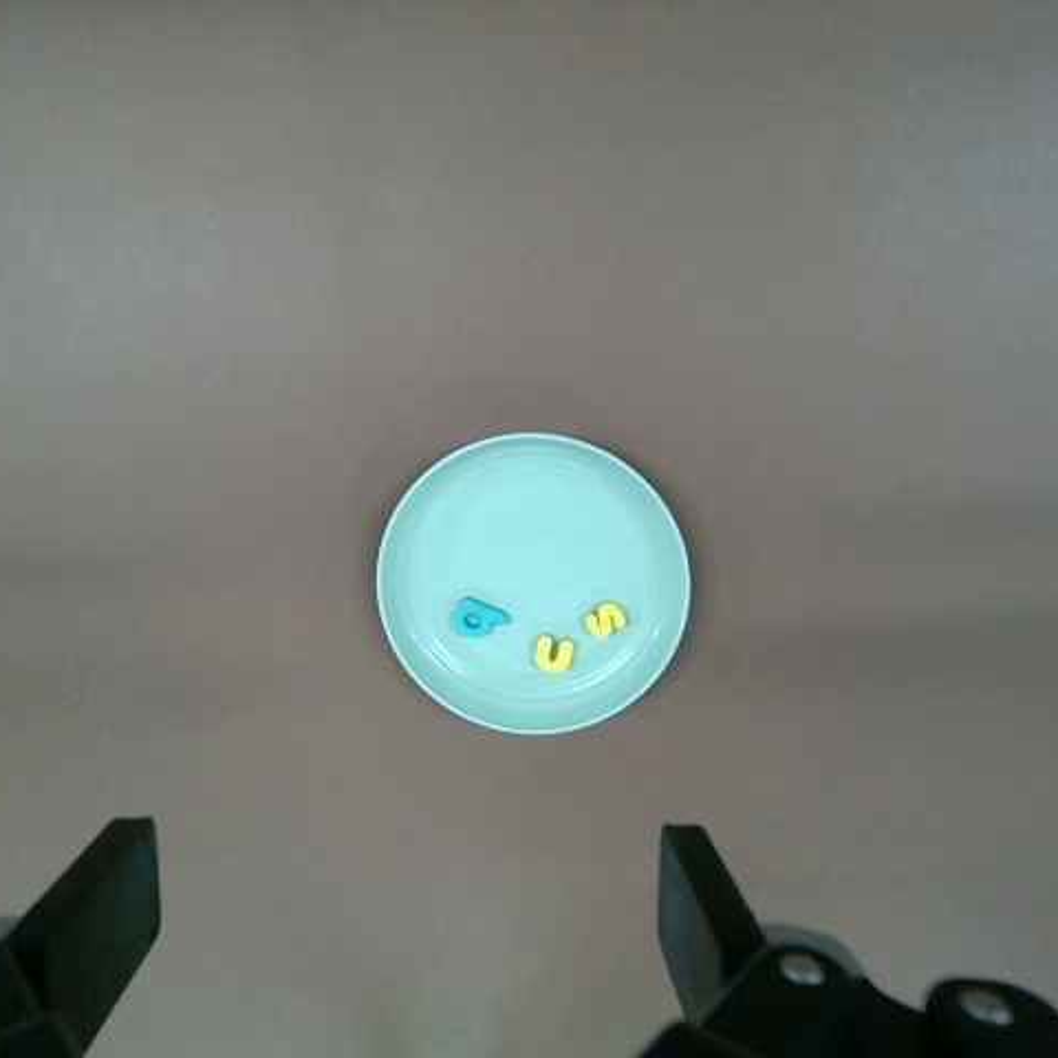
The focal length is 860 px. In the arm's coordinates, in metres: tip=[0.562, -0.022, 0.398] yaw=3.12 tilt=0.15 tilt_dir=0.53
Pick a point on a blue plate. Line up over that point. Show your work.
Blue plate: at (534, 527)
Spot straight below the gripper: (527, 506)
Offset right in the image: about 0.004 m
Offset up in the image: about -0.014 m
Image right, in the arm's axes = (cos(yaw), sin(yaw)) = (cos(3.12), sin(3.12)) = (-1.000, 0.022)
Image up, in the arm's axes = (-sin(yaw), cos(yaw)) = (-0.022, -1.000)
Move = offset right * image right + offset up * image up = 0.004 * (-1.000, 0.022) + (-0.014) * (-0.022, -1.000) = (-0.004, 0.014) m
New position = tip + move = (0.562, -0.022) + (-0.004, 0.014) = (0.558, -0.008) m
Distance to move = sqrt((-0.004)^2 + 0.014^2) = 0.015 m
Lined up to begin with (within 0.02 m)? 0.015 < 0.02, so yes
